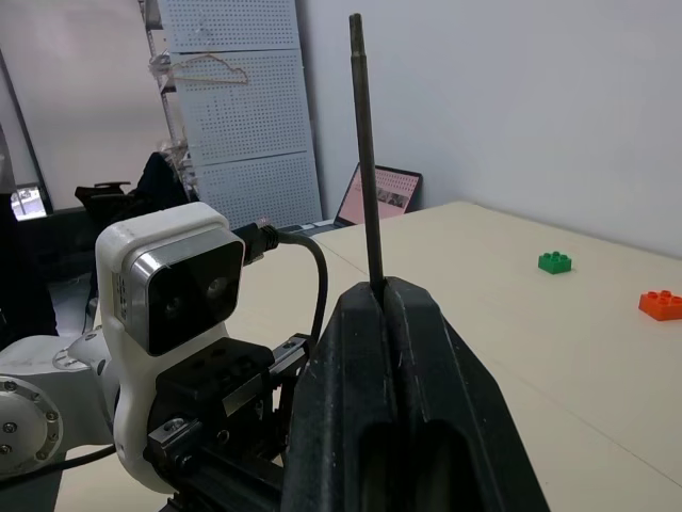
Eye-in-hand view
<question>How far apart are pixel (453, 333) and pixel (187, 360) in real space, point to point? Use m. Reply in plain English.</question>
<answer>That's roughly 0.133 metres.</answer>
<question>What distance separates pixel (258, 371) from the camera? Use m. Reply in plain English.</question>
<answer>Depth: 0.165 metres.</answer>
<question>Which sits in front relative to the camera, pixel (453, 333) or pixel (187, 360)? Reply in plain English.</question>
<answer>pixel (453, 333)</answer>
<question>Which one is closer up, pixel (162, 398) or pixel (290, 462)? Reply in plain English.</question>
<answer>Pixel (290, 462) is closer.</answer>
